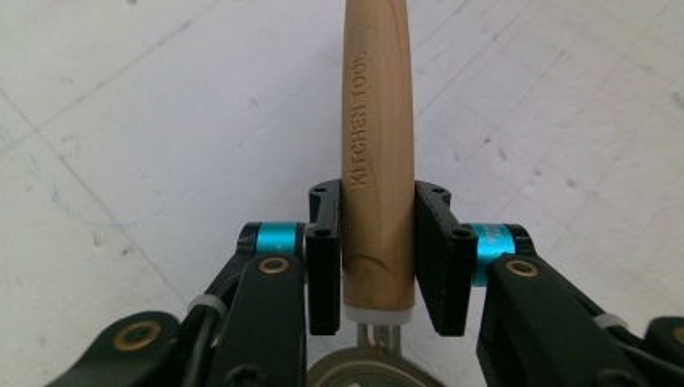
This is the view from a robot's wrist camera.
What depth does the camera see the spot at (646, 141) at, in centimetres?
Depth: 15.6 centimetres.
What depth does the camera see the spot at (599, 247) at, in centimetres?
Depth: 13.8 centimetres.
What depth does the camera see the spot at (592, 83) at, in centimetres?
Depth: 16.8 centimetres.
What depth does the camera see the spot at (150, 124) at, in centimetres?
Depth: 16.1 centimetres.
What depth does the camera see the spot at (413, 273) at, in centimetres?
Depth: 9.8 centimetres.
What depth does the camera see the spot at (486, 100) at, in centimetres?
Depth: 16.5 centimetres.
